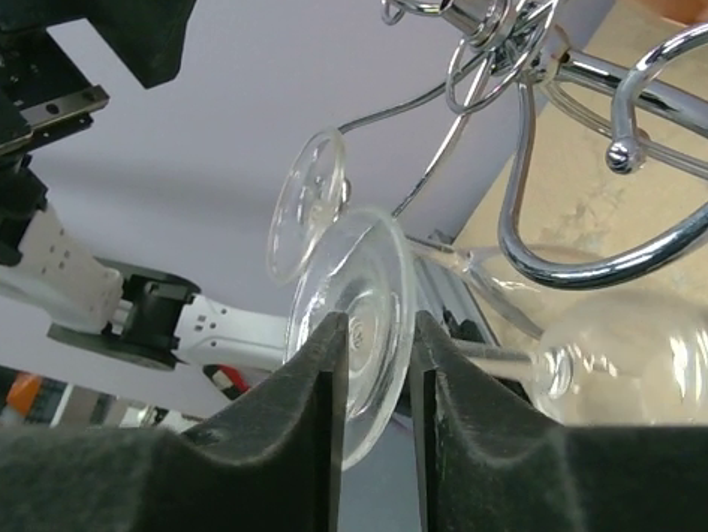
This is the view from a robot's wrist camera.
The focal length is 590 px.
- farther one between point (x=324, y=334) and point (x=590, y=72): point (x=590, y=72)
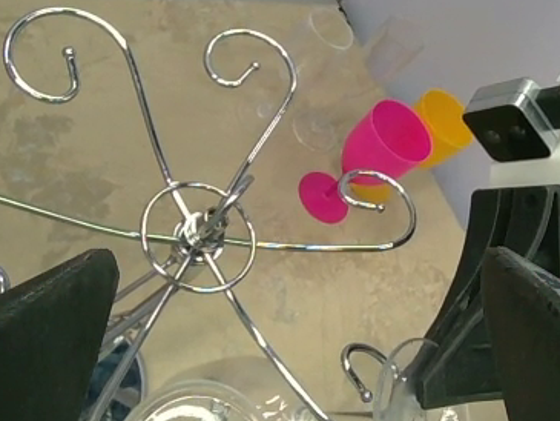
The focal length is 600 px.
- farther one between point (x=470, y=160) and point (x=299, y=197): point (x=470, y=160)
